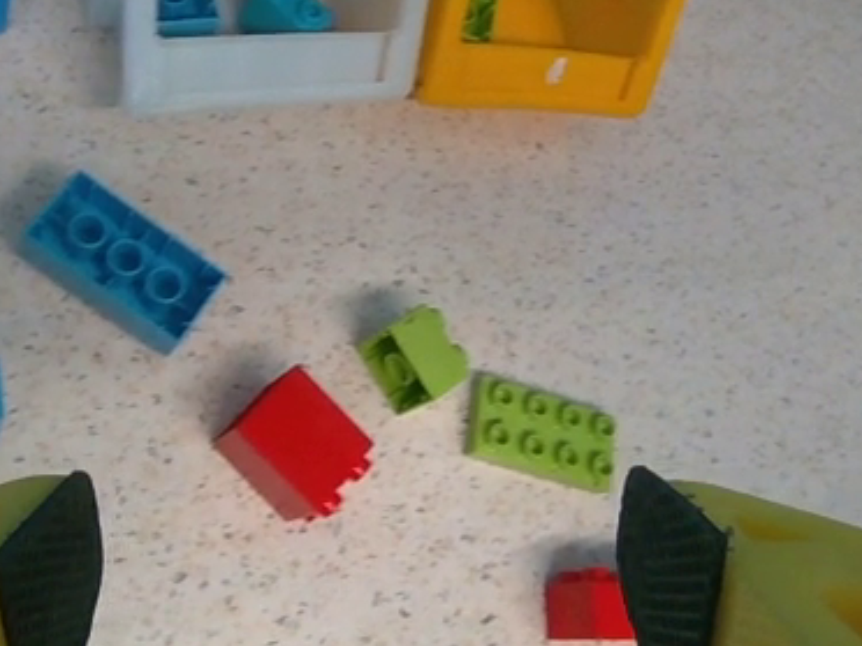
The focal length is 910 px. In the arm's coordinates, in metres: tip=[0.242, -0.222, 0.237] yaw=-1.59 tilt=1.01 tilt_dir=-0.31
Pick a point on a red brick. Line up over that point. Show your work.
Red brick: at (297, 443)
Where the gripper would land: (56, 606)
Error right in the picture ≈ 0.064 m
Error up in the picture ≈ 0.050 m
Picture right, in the arm's axes = (cos(yaw), sin(yaw)) = (cos(-1.59), sin(-1.59)) = (-0.019, -1.000)
Picture up, in the arm's axes = (-sin(yaw), cos(yaw)) = (1.000, -0.019)
Move = error right · picture right + error up · picture up = 0.064 · (-0.019, -1.000) + 0.050 · (1.000, -0.019) = (0.049, -0.065) m
Goal = tip + move = (0.242, -0.222) + (0.049, -0.065) = (0.291, -0.287) m
Distance to move = √(0.049² + (-0.065)²) = 0.081 m
Lined up before moving (within 0.02 m)? 0.081 ≥ 0.02, so no
